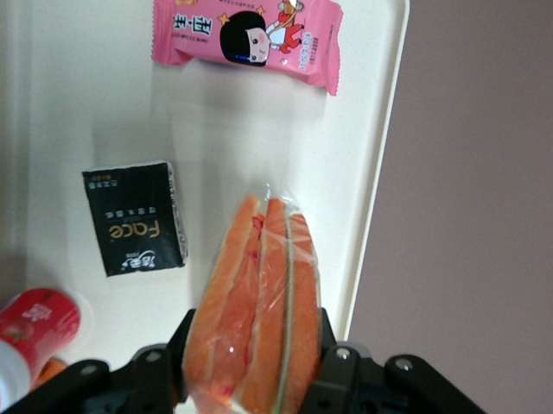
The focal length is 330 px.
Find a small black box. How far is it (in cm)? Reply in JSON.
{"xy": [137, 218], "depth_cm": 21.6}
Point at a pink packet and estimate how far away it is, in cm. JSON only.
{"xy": [246, 39], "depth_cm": 19.8}
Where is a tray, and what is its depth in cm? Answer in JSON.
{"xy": [216, 128], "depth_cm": 24.0}
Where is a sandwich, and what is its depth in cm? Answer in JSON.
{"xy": [258, 293], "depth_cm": 12.9}
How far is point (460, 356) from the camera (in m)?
0.305
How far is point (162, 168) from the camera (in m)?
0.216
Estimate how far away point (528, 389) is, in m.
0.322
